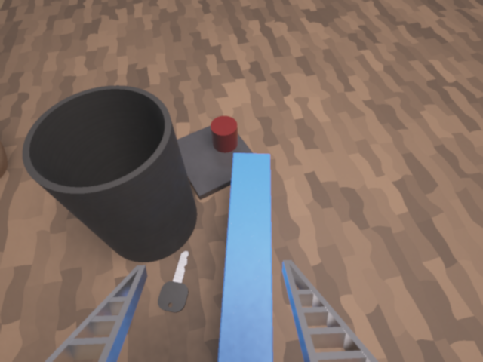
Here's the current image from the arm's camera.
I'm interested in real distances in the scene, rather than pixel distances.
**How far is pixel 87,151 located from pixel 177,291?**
0.150 metres.

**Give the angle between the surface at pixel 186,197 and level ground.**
90°.

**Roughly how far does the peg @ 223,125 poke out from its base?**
0.031 metres.

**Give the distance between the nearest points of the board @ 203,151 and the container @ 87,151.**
0.005 metres.

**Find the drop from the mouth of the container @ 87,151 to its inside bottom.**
0.130 metres.

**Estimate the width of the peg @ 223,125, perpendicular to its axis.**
0.031 metres.

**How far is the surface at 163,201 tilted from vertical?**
0°.

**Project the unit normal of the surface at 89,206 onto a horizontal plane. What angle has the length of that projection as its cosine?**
0°.

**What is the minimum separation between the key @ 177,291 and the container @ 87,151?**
0.006 metres.

